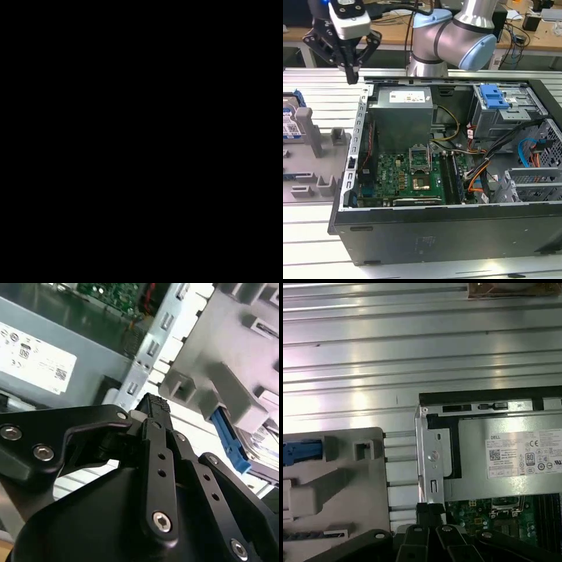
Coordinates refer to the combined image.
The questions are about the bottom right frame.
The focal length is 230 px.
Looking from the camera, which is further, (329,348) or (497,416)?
(329,348)

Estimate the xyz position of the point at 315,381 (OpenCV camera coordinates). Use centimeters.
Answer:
(-17.6, -6.7, 37.3)

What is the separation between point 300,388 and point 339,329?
117 mm

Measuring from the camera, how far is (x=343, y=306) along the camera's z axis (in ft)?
1.257

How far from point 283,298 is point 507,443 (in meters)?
0.419

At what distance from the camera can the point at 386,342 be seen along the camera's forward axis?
384 mm

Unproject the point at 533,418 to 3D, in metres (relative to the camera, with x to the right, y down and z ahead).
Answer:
(0.107, -0.004, 0.226)

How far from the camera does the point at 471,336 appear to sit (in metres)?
0.393

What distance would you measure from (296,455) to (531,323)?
1.364ft

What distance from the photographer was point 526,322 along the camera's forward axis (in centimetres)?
40.0

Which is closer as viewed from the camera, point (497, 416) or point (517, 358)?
point (497, 416)

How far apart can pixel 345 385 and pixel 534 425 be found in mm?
286

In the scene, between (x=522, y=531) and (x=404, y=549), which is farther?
(x=522, y=531)

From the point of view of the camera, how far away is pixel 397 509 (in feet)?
1.214

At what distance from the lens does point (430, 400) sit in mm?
210

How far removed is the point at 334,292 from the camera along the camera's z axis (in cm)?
38.3

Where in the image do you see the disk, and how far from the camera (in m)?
[287,454], 0.231 m

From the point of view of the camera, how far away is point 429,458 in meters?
0.206
